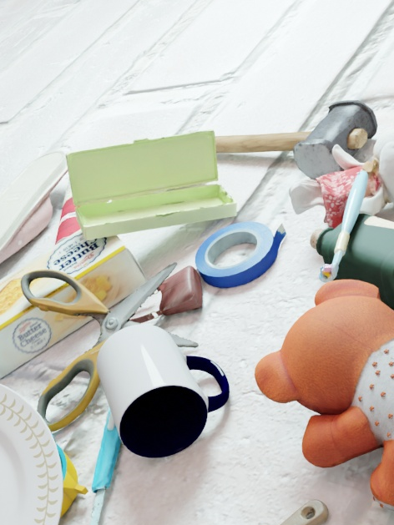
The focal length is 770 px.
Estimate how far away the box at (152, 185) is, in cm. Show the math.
Edges: (72, 197), (217, 173)
True size ≈ 17.7 cm
Size in the image = √((217 − 72)² + (197 − 173)²) = 147 px
Distance = focal length × true size / size in the image = 770 × 17.7 / 147 = 92.7 cm
